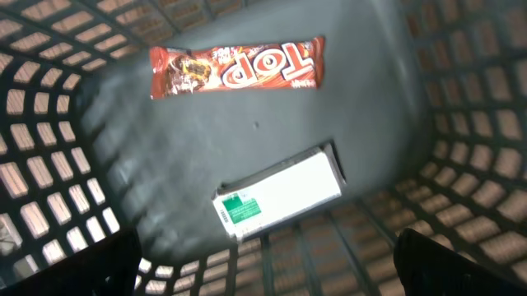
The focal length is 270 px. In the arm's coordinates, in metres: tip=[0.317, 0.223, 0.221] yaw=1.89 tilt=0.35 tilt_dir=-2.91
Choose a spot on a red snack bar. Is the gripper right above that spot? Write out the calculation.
Red snack bar: at (272, 66)
Spot straight below the gripper: (259, 159)
Error right in the image: about 0.013 m
Error up in the image: about 0.098 m
Image right, in the arm's axes = (cos(yaw), sin(yaw)) = (cos(1.89), sin(1.89)) = (-0.314, 0.949)
Image up, in the arm's axes = (-sin(yaw), cos(yaw)) = (-0.949, -0.314)
Move = error right * image right + error up * image up = 0.013 * (-0.314, 0.949) + 0.098 * (-0.949, -0.314) = (-0.097, -0.018) m
New position = tip + move = (0.317, 0.223) + (-0.097, -0.018) = (0.220, 0.205) m
Distance to move = sqrt((-0.097)^2 + (-0.018)^2) = 0.099 m
Lined up (within 0.02 m)? 0.099 >= 0.02, so no
